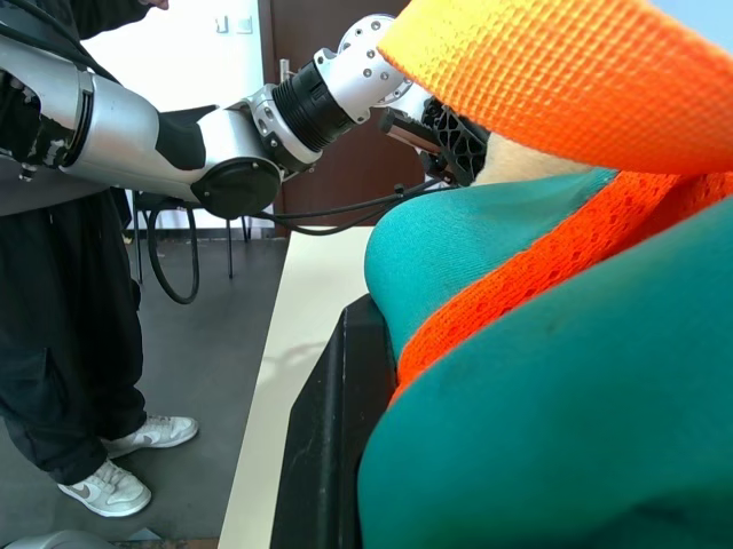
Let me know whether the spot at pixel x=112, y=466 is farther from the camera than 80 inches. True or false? false
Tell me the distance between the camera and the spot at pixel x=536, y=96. 2.3 inches
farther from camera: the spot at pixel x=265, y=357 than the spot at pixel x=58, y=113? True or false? true
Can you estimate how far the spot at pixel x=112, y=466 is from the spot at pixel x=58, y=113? 37.5 inches
